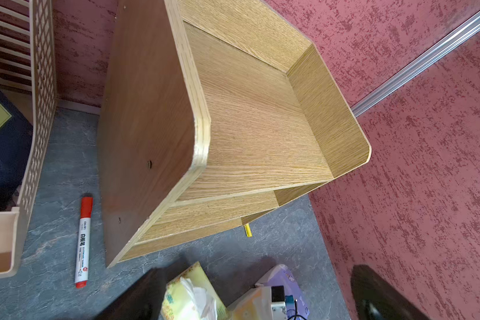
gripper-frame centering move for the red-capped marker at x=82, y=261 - Left 29.9 cm, then down 20.1 cm.
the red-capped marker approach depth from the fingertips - 16.6 cm.
